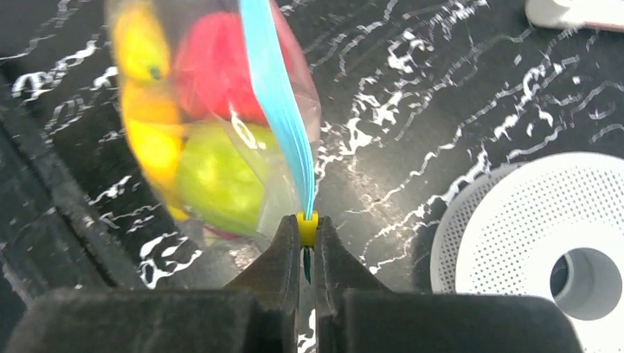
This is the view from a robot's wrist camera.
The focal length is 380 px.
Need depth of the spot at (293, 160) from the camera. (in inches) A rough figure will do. 5 in.
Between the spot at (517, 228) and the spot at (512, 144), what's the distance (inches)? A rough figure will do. 4 in.
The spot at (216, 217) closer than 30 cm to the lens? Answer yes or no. Yes.
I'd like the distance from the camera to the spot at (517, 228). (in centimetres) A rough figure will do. 28 cm.
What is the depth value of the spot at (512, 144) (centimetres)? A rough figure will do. 35 cm.
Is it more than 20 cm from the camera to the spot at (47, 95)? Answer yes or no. Yes.
